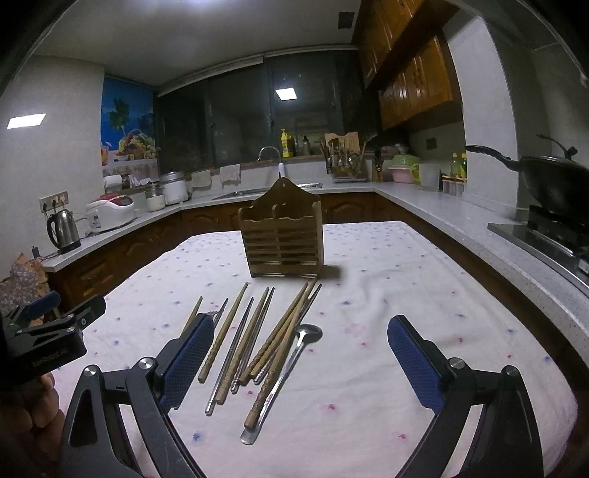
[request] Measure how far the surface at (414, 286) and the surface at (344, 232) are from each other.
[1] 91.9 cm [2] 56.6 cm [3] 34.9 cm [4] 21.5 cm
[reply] 3
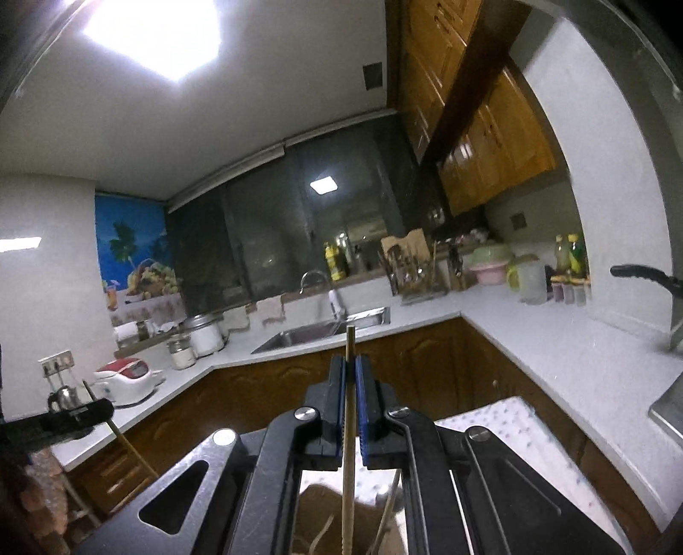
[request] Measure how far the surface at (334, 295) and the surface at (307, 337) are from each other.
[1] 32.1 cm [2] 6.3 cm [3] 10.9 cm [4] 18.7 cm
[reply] 1
